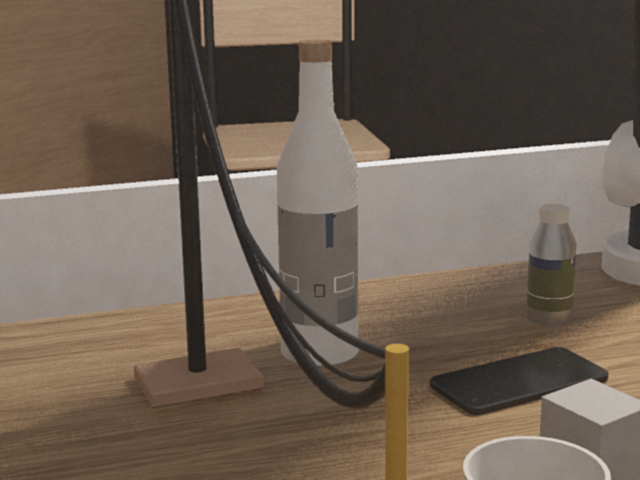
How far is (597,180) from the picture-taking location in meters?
1.468

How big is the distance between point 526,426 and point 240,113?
3327mm

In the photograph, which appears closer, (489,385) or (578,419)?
(578,419)

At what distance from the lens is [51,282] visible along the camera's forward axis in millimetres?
1284

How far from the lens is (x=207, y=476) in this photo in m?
0.870

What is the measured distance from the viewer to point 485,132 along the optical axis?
363.0cm

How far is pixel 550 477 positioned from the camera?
736 millimetres

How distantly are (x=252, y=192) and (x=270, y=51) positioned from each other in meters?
2.772

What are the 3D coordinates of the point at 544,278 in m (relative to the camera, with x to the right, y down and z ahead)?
(0.229, 0.039, 1.144)

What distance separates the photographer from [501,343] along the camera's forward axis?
111.4cm

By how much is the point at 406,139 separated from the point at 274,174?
8.238 feet

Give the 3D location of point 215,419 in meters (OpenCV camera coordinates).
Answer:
(-0.090, 0.154, 0.963)

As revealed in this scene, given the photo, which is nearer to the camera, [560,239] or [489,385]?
[489,385]

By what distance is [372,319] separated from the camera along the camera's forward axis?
118.0 cm

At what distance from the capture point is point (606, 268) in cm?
129.6

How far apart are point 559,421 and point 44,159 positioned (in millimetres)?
3272

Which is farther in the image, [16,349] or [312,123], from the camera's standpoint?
[16,349]
